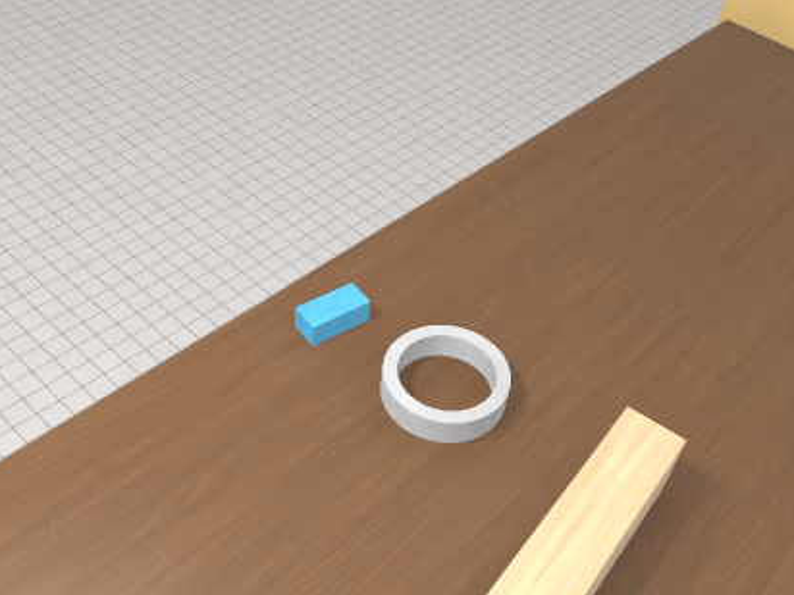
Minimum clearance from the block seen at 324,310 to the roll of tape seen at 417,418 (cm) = 4.5 cm
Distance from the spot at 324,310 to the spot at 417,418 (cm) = 12.5 cm
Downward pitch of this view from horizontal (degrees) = 44 degrees
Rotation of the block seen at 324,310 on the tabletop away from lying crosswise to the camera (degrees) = 37 degrees
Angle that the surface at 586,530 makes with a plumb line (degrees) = 90 degrees
